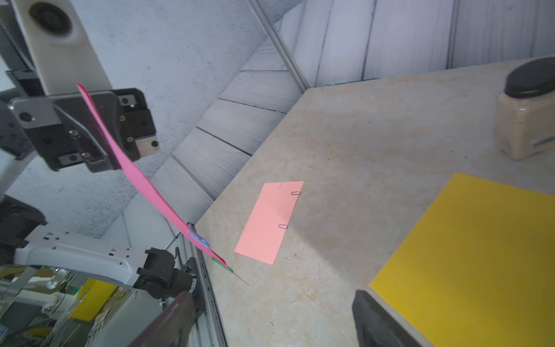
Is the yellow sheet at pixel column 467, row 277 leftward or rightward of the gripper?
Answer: Right.
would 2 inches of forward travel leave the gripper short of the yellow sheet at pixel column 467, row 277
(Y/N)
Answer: Y.
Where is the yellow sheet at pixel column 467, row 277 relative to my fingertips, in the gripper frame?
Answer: 8.7 inches to the right / 4.0 inches down / 3.7 inches forward.
